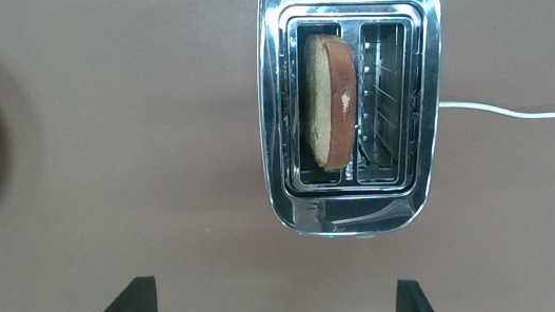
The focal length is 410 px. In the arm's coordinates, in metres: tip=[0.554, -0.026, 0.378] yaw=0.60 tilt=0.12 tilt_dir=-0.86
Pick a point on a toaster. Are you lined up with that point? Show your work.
Toaster: at (284, 96)
Spot straight below the gripper: (290, 154)
Gap right in the image ≈ -0.003 m
Gap up in the image ≈ 0.052 m
Image right, in the arm's axes = (cos(yaw), sin(yaw)) = (cos(0.60), sin(0.60)) = (0.825, 0.565)
Image up, in the arm's axes = (-sin(yaw), cos(yaw)) = (-0.565, 0.825)
Move = gap right * image right + gap up * image up = -0.003 * (0.825, 0.565) + 0.052 * (-0.565, 0.825) = (-0.032, 0.041) m
Target = tip + move = (0.554, -0.026) + (-0.032, 0.041) = (0.522, 0.015) m
Length of the move = sqrt((-0.032)^2 + 0.041^2) = 0.052 m
Lined up (within 0.02 m)? 0.052 >= 0.02, so no
